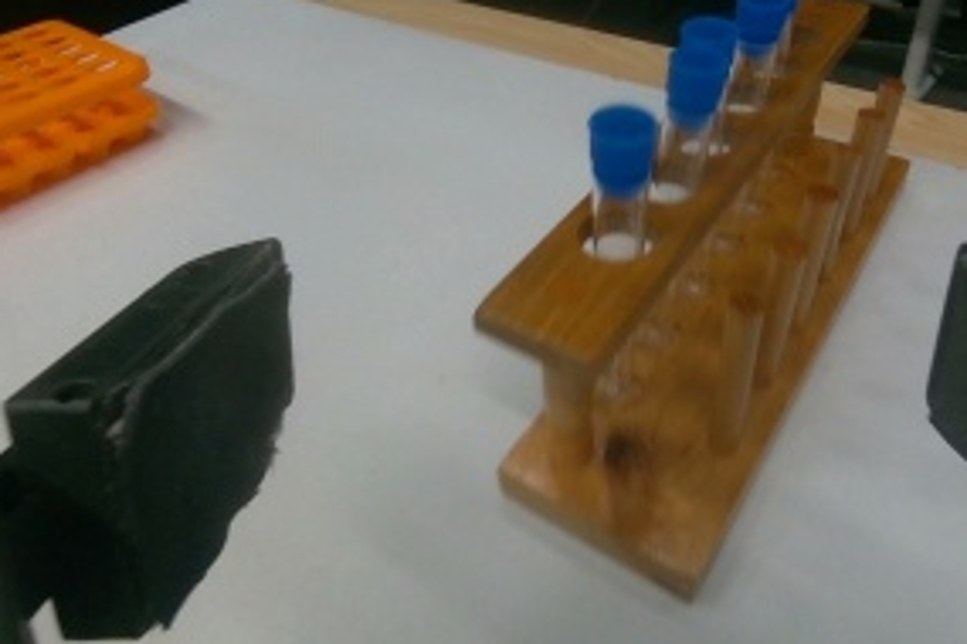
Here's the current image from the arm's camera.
Is a finger opening of 0.03 meters wide enough for the blue stopper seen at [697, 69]?
Answer:
Yes.
From the wooden tube rack seen at [673, 337], which vertical direction in the image leads to the blue stopper? Say up or down.
Answer:
Up.
left or right: which way must the wooden tube rack seen at [673, 337] shift to be centred horizontally in the frame?
Answer:
Left.
